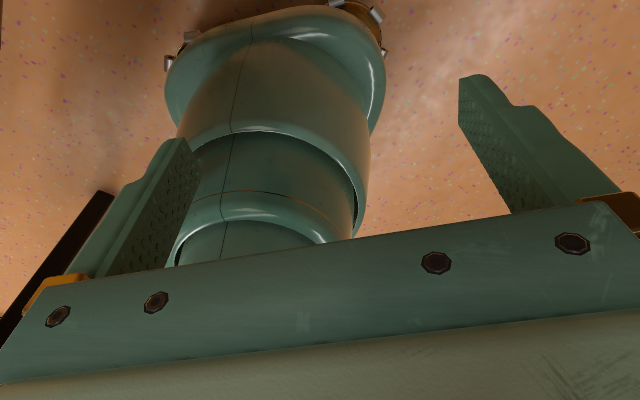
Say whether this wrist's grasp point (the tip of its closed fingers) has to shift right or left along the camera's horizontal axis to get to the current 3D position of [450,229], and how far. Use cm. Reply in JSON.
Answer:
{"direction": "right", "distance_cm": 2.3}

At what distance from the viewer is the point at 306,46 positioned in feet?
2.128

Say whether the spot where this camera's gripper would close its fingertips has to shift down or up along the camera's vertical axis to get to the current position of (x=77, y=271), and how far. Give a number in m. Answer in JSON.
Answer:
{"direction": "down", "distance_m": 0.048}

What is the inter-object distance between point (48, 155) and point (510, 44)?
137.4cm

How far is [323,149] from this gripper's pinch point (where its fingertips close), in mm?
345

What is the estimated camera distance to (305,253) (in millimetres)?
68

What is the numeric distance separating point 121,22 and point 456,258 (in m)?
1.066

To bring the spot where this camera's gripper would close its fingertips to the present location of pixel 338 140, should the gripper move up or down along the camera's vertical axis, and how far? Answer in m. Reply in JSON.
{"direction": "up", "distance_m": 0.055}

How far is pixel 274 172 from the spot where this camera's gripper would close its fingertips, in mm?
291

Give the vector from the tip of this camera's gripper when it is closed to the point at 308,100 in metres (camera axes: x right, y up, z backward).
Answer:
(-0.016, 0.115, -0.373)

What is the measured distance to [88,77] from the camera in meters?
0.975

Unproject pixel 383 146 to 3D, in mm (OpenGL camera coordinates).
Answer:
(195, 164, -1111)

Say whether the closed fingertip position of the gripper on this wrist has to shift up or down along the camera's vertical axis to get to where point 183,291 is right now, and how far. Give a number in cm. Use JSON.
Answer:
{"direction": "down", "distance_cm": 4.6}

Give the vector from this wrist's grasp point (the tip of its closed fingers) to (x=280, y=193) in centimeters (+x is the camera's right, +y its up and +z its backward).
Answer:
(-4.5, -2.1, -26.7)

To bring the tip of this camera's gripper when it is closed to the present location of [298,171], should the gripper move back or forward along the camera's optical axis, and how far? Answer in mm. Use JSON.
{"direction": "forward", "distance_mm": 301}

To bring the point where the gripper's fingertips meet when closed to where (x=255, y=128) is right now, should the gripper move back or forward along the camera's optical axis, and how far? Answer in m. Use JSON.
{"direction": "forward", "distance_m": 0.323}

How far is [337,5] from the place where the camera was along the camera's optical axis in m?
0.742

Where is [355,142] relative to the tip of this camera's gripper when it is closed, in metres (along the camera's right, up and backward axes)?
(0.055, 0.059, -0.405)

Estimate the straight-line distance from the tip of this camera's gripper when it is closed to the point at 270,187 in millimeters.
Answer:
275

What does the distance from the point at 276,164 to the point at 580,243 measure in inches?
15.91
